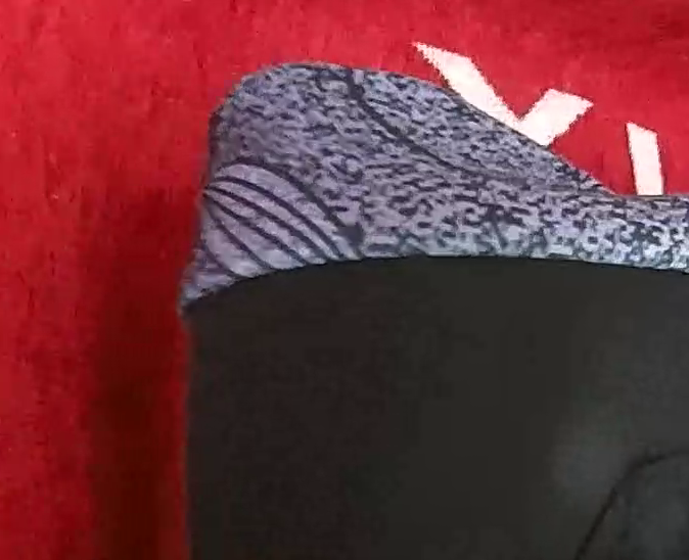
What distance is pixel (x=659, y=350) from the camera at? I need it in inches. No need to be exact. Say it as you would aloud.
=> Four inches
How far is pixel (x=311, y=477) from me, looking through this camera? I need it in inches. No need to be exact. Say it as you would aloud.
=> Four inches
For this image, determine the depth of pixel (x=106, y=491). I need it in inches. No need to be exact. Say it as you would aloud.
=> Five inches
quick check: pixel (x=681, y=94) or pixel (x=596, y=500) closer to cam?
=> Pixel (x=596, y=500)
